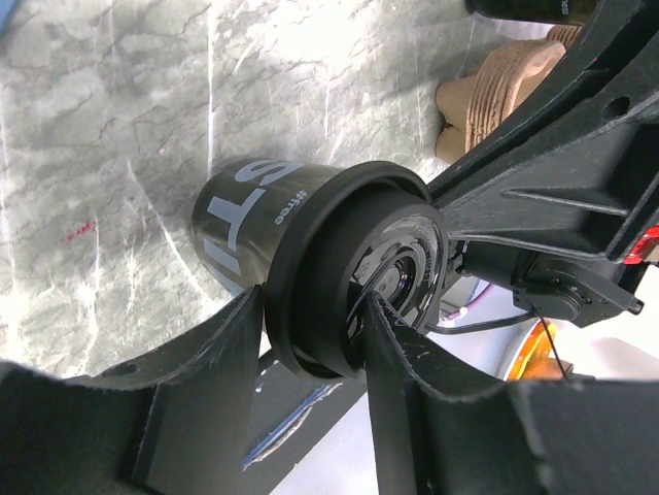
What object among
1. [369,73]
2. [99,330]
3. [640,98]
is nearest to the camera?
[640,98]

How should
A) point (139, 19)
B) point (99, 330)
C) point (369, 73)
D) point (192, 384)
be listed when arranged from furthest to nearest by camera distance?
point (369, 73)
point (99, 330)
point (139, 19)
point (192, 384)

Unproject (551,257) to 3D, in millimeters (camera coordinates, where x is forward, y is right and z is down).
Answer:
(332, 185, 6)

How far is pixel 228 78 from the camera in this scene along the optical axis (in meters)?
0.19

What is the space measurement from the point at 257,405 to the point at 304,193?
18.9cm

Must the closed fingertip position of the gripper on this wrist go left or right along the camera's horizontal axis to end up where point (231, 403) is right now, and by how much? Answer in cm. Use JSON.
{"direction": "left", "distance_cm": 1.8}

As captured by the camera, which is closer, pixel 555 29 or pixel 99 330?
pixel 99 330

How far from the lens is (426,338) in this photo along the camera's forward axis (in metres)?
0.10

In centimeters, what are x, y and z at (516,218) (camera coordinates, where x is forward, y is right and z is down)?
(16.9, 7.9, -1.4)

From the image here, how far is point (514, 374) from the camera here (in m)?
0.67

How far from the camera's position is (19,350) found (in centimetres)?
16.3

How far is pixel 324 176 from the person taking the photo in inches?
6.03

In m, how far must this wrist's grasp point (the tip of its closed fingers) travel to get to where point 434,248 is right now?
0.05

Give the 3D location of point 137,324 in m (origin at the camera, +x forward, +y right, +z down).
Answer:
(0.196, -0.093, 0.036)

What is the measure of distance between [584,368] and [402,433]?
0.85m

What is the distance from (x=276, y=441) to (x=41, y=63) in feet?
0.89

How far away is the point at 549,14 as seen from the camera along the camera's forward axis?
0.26 m

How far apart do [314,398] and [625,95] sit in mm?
275

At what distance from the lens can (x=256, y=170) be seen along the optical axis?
0.18 metres

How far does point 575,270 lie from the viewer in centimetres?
31.8

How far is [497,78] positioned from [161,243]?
229mm

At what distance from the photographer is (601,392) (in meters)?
0.03

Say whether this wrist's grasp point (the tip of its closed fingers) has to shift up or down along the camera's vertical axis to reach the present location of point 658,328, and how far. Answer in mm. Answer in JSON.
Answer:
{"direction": "down", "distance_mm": 43}

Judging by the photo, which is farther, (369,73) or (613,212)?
(369,73)

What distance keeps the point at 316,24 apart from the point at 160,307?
0.17 metres

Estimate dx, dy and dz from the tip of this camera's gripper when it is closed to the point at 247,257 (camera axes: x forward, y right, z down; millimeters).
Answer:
(5, -25, -15)

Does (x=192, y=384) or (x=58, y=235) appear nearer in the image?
(x=192, y=384)
